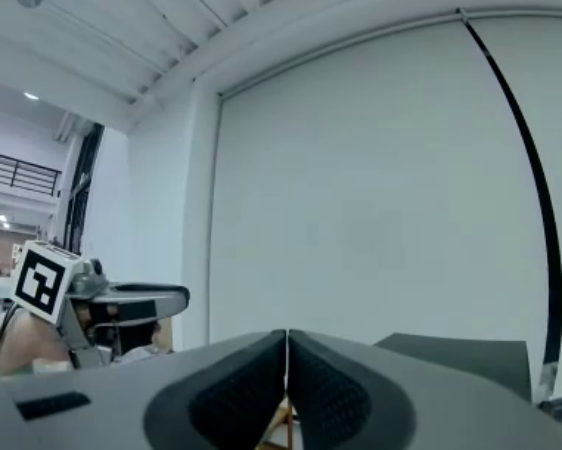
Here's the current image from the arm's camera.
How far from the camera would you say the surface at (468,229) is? Around 0.74 meters
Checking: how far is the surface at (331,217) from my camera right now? Around 1.04 meters
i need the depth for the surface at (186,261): Around 1.26 meters
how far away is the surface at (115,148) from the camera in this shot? Around 2.28 meters
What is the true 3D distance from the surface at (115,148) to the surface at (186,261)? Around 2.11 meters
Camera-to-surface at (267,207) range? Around 1.23 meters
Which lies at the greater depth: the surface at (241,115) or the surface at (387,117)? The surface at (241,115)
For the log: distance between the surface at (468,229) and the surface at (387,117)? Around 0.64 meters
